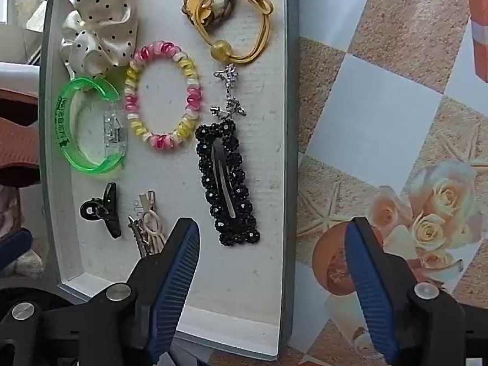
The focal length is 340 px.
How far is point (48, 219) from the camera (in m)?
0.243
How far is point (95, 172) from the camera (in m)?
0.238
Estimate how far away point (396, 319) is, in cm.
6.9
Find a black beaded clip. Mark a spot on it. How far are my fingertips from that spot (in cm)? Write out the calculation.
Where the fingertips would meet: at (273, 234), depth ≈ 12.9 cm
Black beaded clip: at (223, 174), depth ≈ 21.1 cm
Ahead = object depth − fingertip depth = 21.1 − 12.9 = 8.2 cm
Right of the fingertips ≈ -3.1 cm
Down from the fingertips ≈ -1.6 cm
Total distance = √(ahead² + right² + down²) = √(8.2² + (-3.1)² + (-1.6)²) = 8.9 cm
